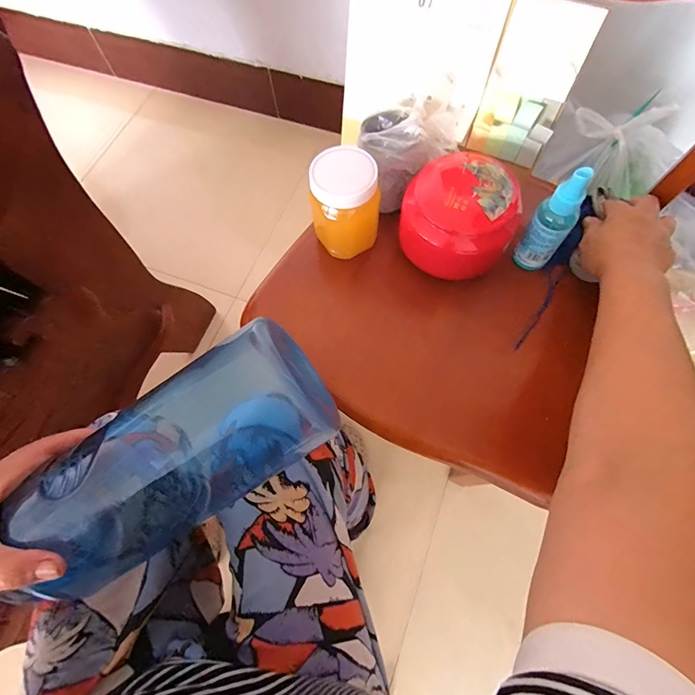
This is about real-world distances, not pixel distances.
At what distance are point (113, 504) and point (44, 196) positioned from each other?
13.59 inches

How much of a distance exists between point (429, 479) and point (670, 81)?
89.7cm

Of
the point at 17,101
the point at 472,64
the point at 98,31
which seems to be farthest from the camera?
the point at 98,31

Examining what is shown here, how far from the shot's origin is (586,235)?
0.434 metres

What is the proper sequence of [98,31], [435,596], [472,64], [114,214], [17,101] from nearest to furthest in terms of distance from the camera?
1. [17,101]
2. [472,64]
3. [435,596]
4. [114,214]
5. [98,31]

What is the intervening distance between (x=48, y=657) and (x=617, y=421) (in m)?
0.500

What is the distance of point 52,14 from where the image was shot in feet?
3.604

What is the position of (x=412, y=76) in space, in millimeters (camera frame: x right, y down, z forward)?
(75, -315, 441)

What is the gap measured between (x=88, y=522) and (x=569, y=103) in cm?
87.0

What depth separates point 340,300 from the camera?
0.460 meters

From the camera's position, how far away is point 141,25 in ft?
4.095

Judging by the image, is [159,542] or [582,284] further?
[582,284]

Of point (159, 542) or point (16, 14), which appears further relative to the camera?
point (16, 14)

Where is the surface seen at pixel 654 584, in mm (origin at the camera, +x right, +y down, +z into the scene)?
(161, 124, 199)

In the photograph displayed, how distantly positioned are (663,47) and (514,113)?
1.812 feet

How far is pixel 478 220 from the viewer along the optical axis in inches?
15.18

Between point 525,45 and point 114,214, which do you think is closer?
point 525,45

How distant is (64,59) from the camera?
1226mm

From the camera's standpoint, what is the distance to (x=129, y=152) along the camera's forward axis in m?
1.098

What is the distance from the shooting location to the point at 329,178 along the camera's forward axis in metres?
0.394

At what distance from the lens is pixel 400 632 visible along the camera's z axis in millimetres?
686

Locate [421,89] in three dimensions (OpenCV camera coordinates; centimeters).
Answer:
(8.8, -30.5, 44.6)

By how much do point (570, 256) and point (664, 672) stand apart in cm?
41.0
